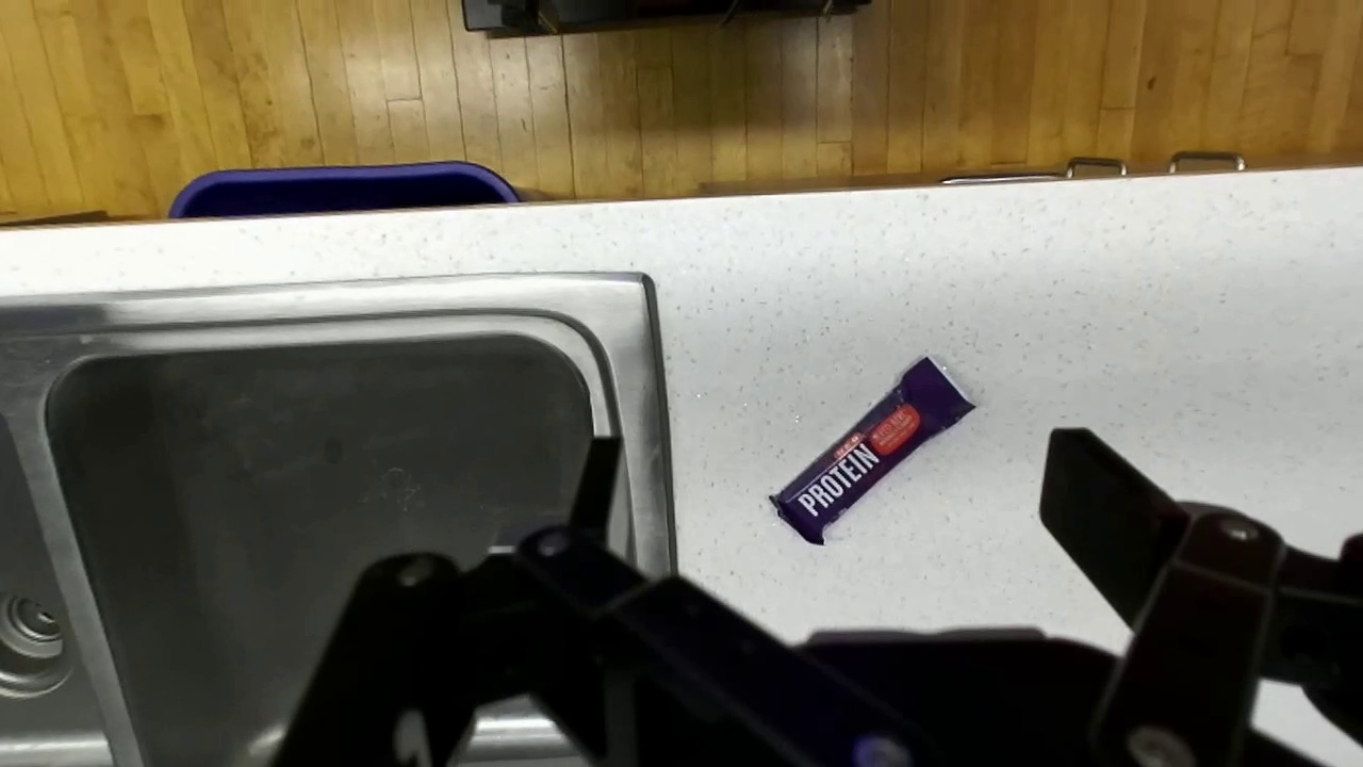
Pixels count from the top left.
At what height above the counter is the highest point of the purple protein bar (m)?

It reaches 0.018 m.

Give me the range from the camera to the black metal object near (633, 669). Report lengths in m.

0.090 m.

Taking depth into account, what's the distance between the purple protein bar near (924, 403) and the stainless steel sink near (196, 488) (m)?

My estimate is 0.584 m.

